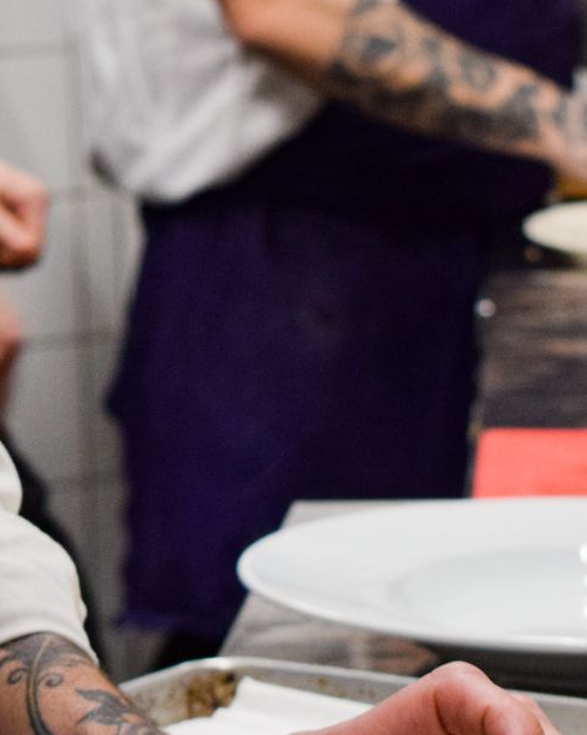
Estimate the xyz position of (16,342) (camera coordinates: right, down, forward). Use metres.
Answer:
(-0.31, -0.03, 2.36)

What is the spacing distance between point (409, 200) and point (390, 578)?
168 centimetres

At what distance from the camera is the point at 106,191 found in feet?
12.3

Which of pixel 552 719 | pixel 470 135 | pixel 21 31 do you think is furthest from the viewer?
pixel 21 31

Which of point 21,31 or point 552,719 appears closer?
point 552,719

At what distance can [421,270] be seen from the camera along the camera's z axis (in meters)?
2.93

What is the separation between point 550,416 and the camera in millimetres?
1853

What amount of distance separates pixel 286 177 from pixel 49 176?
2.98 ft

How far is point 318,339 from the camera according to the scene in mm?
2986

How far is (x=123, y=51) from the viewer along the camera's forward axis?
9.72 feet

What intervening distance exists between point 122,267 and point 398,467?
96 centimetres

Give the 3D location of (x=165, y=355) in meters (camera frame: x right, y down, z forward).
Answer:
(-0.18, -0.02, 3.05)

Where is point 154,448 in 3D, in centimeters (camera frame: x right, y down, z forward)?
(-20, 12, 308)

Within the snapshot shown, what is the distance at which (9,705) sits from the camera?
105cm

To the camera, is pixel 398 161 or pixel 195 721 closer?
pixel 195 721

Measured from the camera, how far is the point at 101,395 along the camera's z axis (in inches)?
150

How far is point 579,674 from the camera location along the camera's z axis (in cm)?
117

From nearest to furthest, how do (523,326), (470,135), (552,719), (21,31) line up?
1. (552,719)
2. (523,326)
3. (470,135)
4. (21,31)

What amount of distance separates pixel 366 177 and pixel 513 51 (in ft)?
0.89

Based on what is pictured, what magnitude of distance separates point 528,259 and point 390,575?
4.70ft

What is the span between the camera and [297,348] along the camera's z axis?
2988 millimetres

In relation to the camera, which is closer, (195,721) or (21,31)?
(195,721)

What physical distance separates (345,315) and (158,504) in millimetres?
390
